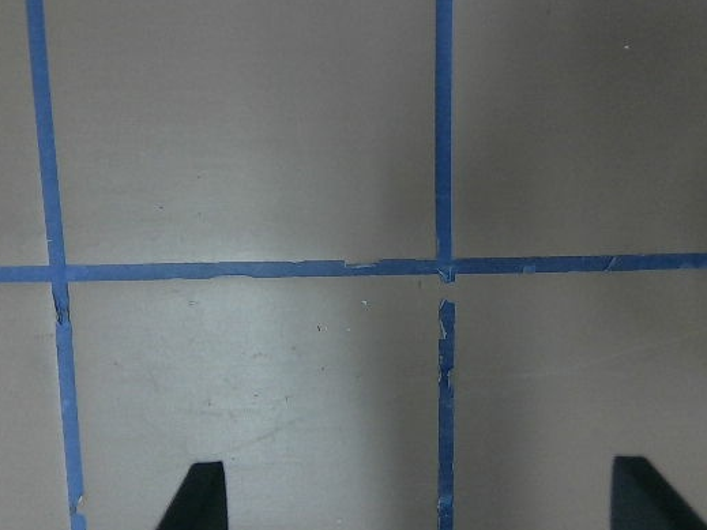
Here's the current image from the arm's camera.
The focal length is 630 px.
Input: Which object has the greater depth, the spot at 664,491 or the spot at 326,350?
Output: The spot at 326,350.
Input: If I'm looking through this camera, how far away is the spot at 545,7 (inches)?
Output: 14.4 inches.
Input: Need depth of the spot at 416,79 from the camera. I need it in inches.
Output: 14.6 inches.
